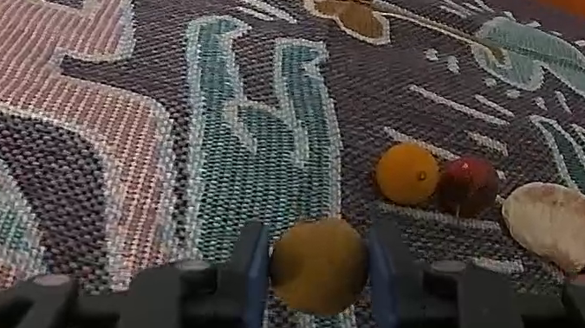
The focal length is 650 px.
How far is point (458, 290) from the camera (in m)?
0.10
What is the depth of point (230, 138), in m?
0.25
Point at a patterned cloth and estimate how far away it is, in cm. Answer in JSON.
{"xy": [81, 74], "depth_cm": 24.8}
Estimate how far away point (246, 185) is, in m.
0.23
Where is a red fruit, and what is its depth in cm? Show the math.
Location: (467, 188)
Edge pixels: (463, 215), (474, 158)
Apparent size = √((474 - 463)² + (215 - 158)²) = 58 px
Real size ≈ 2.4 cm
Distance = focal length × real size / apparent size = 650 × 2.4 / 58 = 26.9 cm
